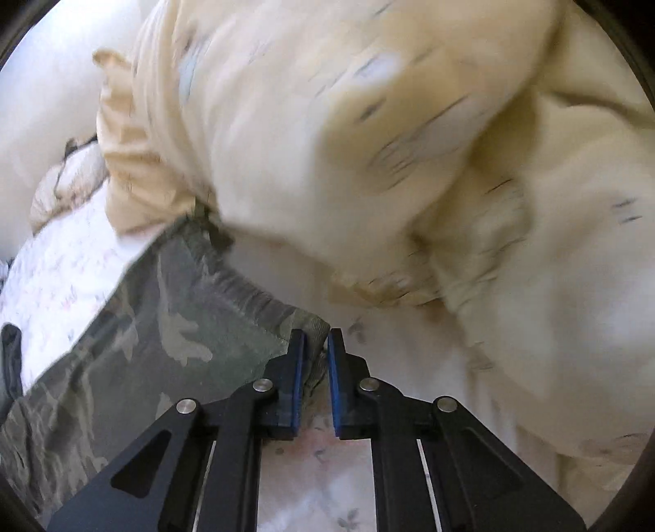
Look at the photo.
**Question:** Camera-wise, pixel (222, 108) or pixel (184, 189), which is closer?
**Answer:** Pixel (222, 108)

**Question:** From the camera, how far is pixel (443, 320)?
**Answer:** 17.1 centimeters

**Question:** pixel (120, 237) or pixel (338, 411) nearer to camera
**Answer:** Pixel (338, 411)

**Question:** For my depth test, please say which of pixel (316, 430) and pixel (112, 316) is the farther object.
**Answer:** Pixel (112, 316)

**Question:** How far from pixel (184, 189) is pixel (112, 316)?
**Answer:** 16.6 centimeters

